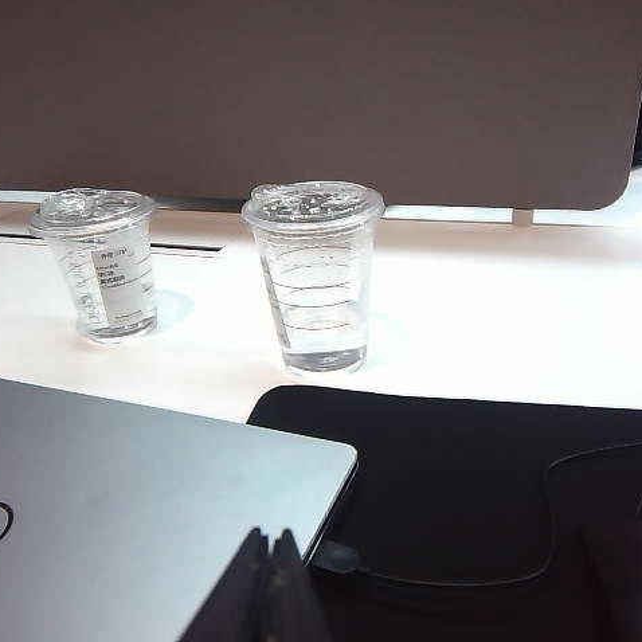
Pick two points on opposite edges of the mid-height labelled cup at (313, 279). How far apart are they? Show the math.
True span ≈ 13.2 cm
Edges: (313, 181), (313, 371)
Span in the image = 371 - 181 = 190 px
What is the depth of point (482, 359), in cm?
44.8
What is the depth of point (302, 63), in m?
0.660
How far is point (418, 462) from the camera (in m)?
0.345
